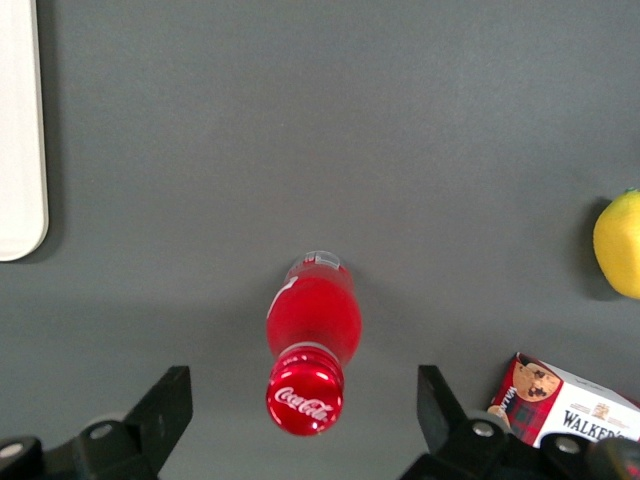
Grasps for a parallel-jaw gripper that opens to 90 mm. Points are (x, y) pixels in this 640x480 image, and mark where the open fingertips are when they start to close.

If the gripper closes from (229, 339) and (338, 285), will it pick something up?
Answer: No

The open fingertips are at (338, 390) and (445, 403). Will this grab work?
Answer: No

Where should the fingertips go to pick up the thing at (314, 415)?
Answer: [[249, 362], [364, 367]]

